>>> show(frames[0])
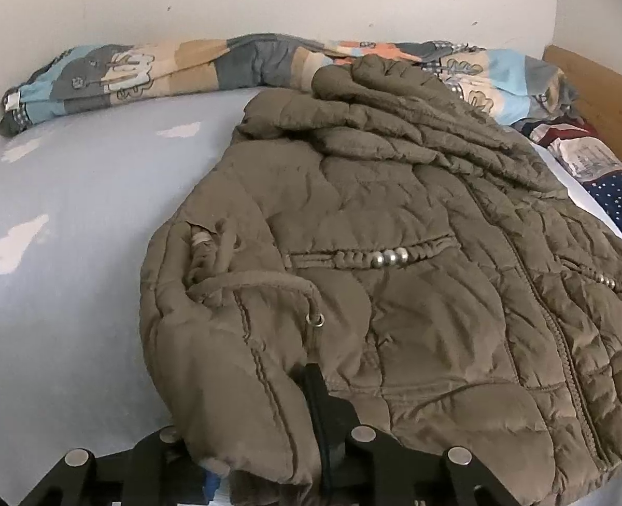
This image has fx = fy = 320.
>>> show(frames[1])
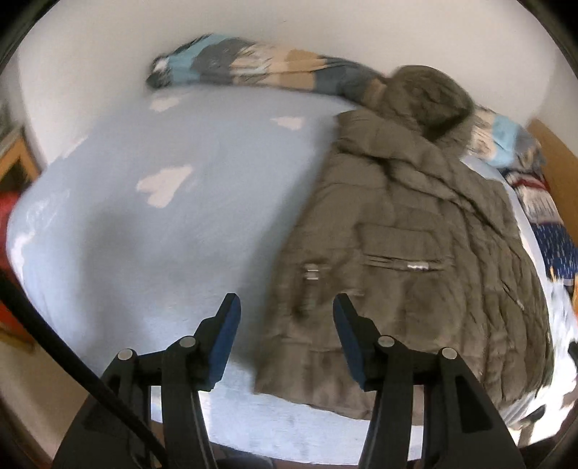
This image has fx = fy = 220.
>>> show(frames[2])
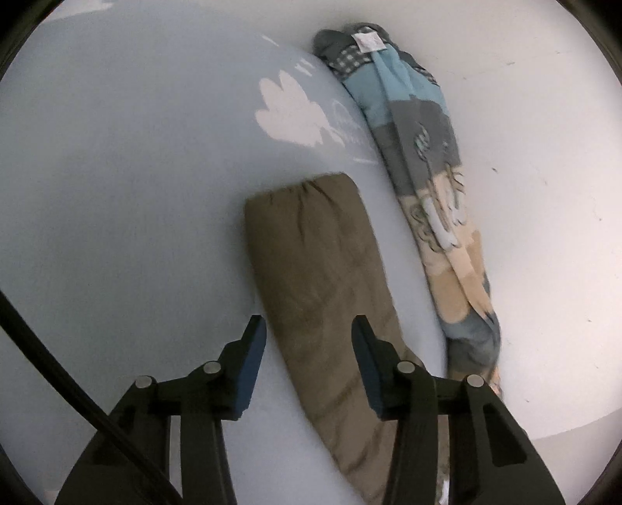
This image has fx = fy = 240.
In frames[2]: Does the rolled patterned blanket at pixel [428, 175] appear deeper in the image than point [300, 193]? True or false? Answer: true
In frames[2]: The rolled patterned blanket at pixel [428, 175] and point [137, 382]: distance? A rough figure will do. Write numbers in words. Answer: four hundred twenty-five millimetres
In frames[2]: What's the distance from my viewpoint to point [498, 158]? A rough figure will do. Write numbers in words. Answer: five hundred ninety-one millimetres
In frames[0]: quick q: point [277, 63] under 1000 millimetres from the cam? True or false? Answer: true
